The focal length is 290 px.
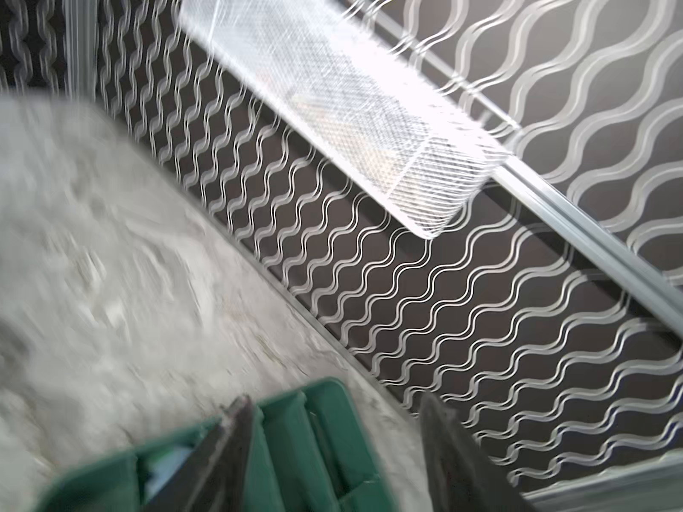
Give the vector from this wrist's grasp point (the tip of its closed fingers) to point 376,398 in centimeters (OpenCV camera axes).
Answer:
(6.4, 18.7, 42.1)

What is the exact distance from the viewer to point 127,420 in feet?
1.067

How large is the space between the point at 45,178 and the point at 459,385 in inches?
29.67

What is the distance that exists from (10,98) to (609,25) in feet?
2.971

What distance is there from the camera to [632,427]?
1.314 ft

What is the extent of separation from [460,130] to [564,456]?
0.502 m

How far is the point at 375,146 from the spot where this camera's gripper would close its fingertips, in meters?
0.247

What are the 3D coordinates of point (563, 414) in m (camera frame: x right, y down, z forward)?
(0.330, 0.221, 0.437)

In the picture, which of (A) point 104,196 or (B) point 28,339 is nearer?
(B) point 28,339

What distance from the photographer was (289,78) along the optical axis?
1.000 ft

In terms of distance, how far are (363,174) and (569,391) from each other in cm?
42.0

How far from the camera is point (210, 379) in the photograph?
1.304 ft

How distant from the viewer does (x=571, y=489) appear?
1.539ft

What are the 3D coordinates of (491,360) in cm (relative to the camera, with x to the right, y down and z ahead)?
(23.5, 15.4, 46.0)

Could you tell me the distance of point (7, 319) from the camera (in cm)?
32.3

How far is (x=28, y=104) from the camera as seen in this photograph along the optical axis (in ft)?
1.725

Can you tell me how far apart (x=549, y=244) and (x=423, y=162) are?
222 mm

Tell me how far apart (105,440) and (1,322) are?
17.5cm

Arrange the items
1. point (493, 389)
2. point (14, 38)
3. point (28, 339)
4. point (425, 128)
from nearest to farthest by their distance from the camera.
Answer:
point (425, 128) → point (28, 339) → point (493, 389) → point (14, 38)

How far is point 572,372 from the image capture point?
412 mm

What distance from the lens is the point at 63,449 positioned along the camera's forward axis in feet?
0.940

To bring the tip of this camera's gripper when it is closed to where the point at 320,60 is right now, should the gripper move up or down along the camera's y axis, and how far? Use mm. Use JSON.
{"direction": "up", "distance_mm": 237}

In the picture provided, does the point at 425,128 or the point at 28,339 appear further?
the point at 28,339

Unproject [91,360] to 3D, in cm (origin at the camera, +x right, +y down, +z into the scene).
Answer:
(-30.0, 11.7, 34.1)

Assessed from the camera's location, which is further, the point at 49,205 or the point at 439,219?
the point at 49,205

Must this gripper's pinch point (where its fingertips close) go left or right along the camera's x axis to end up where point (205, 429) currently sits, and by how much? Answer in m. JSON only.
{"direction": "left", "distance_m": 0.135}

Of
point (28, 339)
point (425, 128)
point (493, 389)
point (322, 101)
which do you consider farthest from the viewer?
point (493, 389)
